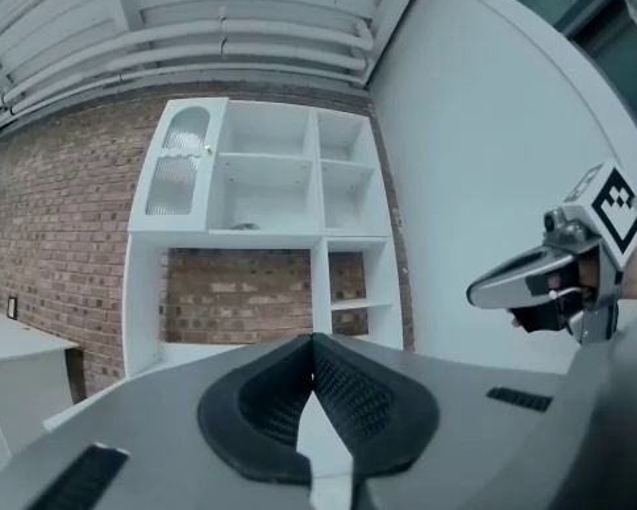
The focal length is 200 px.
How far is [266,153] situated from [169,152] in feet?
1.666

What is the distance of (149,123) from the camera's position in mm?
901

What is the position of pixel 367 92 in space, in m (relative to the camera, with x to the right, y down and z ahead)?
(0.453, -1.433, 1.424)

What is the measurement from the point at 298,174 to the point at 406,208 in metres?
0.713

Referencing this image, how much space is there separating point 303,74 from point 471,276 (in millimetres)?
1838

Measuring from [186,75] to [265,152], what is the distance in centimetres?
113.0

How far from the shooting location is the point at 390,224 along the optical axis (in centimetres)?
80.7

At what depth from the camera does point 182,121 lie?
0.650 meters

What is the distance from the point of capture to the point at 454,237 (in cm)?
84.5

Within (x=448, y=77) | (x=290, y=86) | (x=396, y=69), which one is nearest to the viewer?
(x=448, y=77)

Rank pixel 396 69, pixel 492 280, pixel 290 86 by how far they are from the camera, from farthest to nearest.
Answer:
pixel 290 86
pixel 396 69
pixel 492 280

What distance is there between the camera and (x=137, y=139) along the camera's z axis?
86.7 centimetres

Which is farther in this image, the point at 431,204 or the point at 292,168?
the point at 431,204

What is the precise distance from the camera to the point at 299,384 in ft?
0.324

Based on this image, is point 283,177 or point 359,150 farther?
point 359,150

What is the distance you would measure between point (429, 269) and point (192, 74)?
218.9 centimetres

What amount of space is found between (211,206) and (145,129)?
3.245ft

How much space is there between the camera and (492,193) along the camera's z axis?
638mm

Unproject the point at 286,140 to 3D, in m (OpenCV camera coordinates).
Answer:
(-0.183, -0.656, 1.021)

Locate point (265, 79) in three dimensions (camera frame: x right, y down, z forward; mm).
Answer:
(-407, -1355, 1181)

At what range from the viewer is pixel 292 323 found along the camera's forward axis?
3.087 feet

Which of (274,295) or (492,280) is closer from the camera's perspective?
(492,280)

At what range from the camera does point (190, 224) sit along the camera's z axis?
0.595 meters
